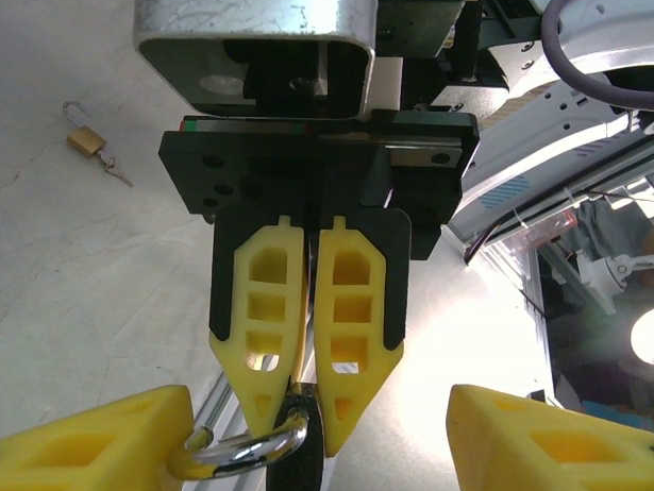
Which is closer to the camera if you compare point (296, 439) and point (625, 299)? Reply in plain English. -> It looks like point (296, 439) is nearer.
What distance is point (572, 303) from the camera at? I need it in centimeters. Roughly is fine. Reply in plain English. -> 137cm.
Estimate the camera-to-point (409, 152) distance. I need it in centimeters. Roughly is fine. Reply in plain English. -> It's about 13cm away.
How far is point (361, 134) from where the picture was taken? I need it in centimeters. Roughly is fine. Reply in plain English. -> Around 13cm.
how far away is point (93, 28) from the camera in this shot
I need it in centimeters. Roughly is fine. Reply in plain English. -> 45cm from the camera.
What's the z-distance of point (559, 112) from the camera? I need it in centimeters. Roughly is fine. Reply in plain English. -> 38cm or so.
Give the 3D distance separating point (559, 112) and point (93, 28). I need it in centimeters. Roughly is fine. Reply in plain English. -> ~49cm
